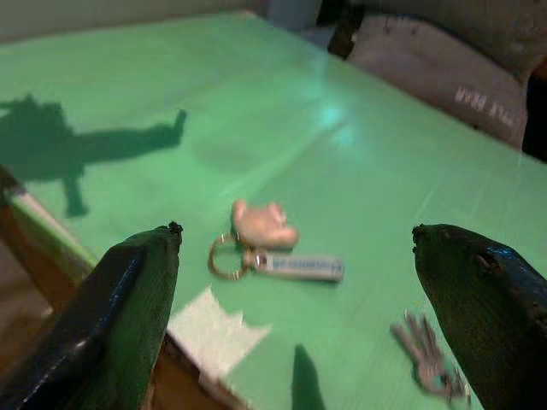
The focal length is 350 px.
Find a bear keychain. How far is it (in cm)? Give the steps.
Pixel: (262, 231)
Endpoints: (275, 275), (277, 204)
Apparent size = sqrt((277 - 275)^2 + (275 - 204)^2) = 71 px
Real size: about 5.2 cm
Distance = focal length * real size / apparent size = 350 * 5.2 / 71 = 25.6 cm
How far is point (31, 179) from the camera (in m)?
0.261
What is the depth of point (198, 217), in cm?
27.2
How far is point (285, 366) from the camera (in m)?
0.209
